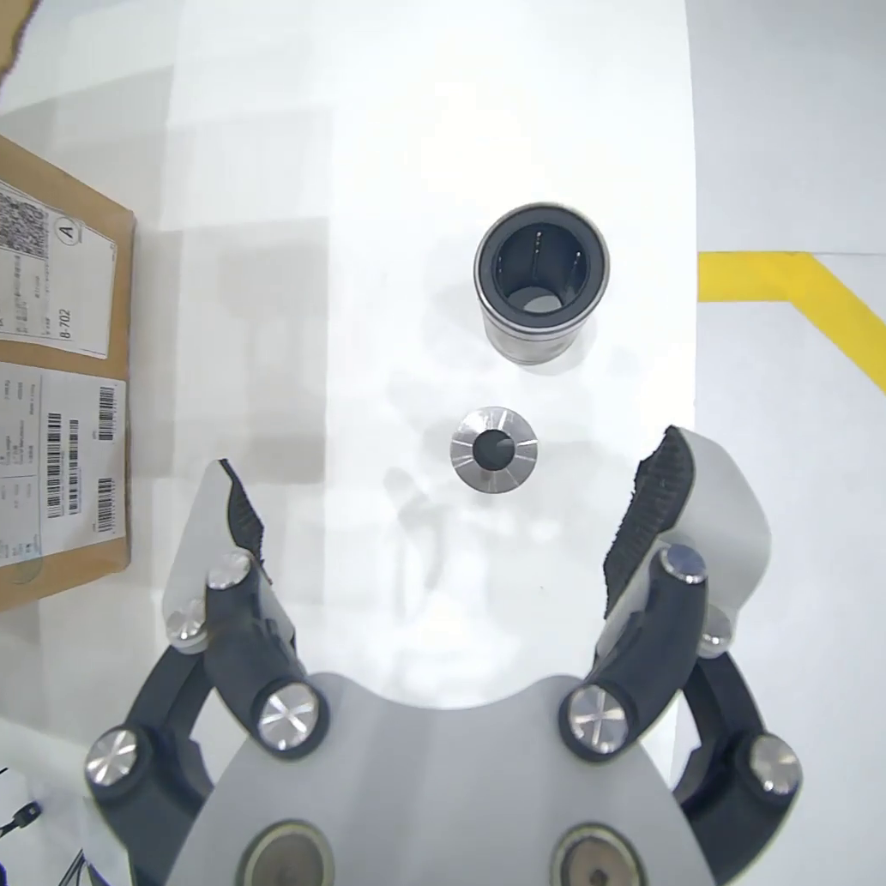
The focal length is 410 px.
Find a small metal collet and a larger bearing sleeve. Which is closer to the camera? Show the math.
Small metal collet: pixel (496, 449), depth: about 17.7 cm
Larger bearing sleeve: pixel (539, 281), depth: about 21.3 cm
Compare the depths: 17.7 < 21.3
Answer: small metal collet
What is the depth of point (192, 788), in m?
0.061
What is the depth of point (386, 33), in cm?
23.4
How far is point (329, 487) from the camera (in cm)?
24.1
